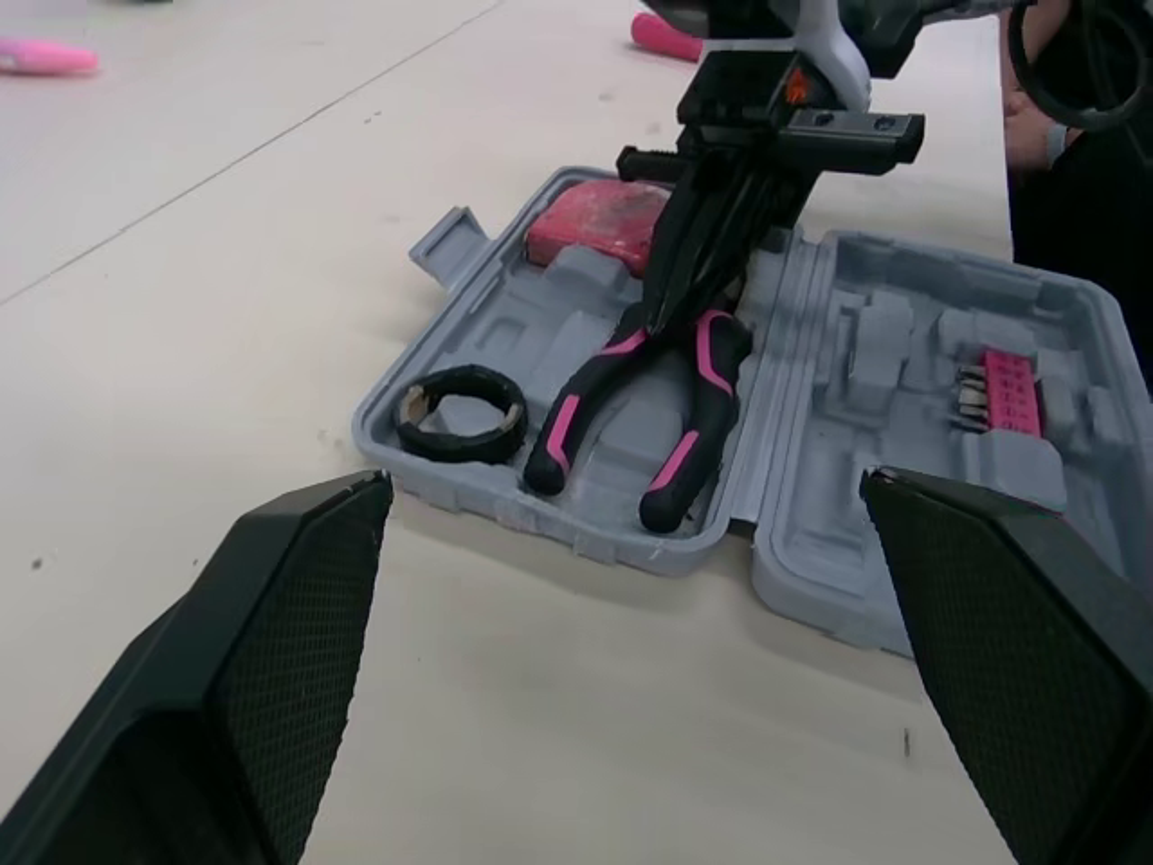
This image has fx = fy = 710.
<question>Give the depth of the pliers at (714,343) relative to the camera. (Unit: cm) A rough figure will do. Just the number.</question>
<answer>25</answer>
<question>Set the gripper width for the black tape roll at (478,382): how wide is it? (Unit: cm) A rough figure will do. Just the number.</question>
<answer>4</answer>
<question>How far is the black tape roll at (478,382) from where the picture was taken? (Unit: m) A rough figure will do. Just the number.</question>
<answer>0.24</answer>
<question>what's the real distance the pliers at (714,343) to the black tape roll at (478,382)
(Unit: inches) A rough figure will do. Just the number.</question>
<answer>3</answer>
